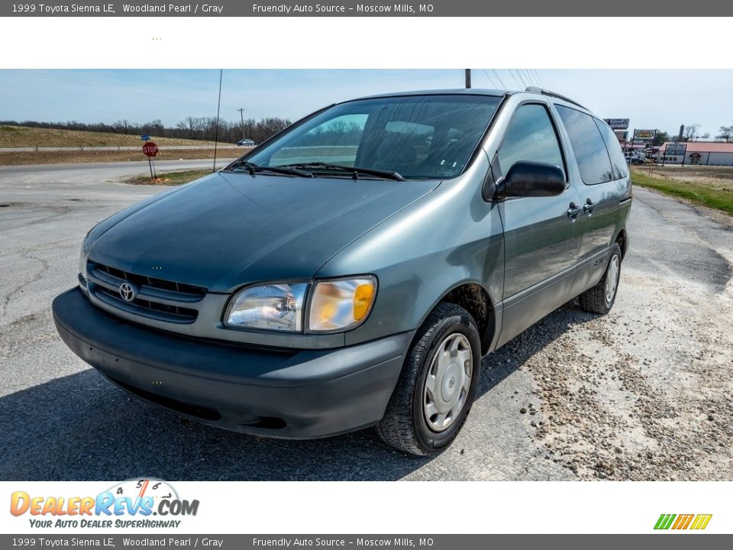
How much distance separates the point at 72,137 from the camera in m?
55.8

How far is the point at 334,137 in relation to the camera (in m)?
3.23

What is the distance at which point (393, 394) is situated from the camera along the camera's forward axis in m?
2.13

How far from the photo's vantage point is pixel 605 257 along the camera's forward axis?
14.0 feet

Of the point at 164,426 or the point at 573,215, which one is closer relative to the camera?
the point at 164,426

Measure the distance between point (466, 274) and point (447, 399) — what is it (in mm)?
595

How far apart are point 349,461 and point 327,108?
2.50 metres

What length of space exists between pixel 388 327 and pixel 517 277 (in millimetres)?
1104

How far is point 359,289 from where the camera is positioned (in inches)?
75.1

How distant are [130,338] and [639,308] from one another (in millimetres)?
4463

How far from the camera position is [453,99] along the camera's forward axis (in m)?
3.15

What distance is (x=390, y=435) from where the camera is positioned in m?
2.23

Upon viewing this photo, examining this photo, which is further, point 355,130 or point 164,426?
point 355,130

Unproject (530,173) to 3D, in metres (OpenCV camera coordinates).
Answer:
(0.83, -0.51, 2.59)

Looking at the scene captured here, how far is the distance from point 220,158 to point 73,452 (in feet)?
145

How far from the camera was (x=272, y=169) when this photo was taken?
3014 millimetres

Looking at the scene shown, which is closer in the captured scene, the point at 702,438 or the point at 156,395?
the point at 156,395

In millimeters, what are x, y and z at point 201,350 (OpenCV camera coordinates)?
(-615, 281, 1914)

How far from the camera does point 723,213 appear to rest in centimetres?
1306

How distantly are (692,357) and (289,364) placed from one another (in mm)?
3227

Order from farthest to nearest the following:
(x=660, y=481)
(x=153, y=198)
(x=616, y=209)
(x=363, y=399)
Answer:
(x=616, y=209) > (x=153, y=198) > (x=660, y=481) > (x=363, y=399)

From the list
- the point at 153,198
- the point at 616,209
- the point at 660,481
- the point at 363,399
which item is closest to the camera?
the point at 363,399

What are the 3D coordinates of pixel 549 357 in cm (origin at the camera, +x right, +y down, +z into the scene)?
(129, 59, 362)
